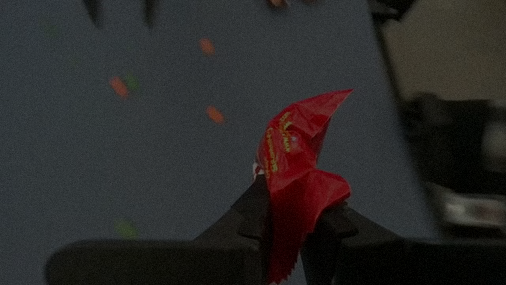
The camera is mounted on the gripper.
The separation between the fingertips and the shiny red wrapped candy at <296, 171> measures 3.0 cm.
